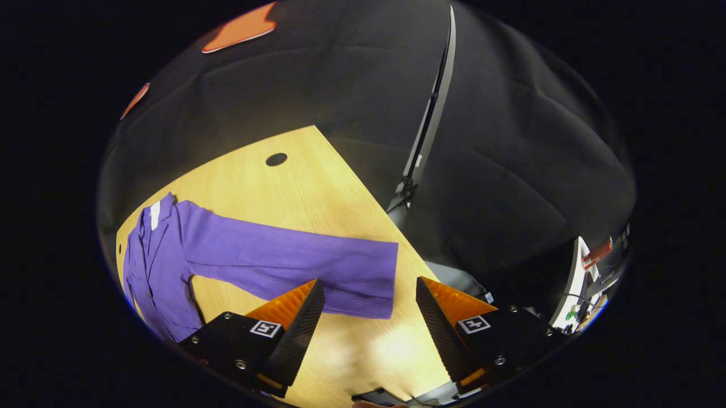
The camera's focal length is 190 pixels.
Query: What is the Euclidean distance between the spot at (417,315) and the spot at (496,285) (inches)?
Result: Just about 40.7 in.
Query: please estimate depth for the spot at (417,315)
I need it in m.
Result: Around 0.197 m.
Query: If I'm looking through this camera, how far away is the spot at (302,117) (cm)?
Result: Maybe 45.8 cm.
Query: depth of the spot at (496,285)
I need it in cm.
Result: I'd say 81.0 cm.
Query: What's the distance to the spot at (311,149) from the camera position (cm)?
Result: 43.6 cm or so.
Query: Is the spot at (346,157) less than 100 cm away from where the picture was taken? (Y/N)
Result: Y
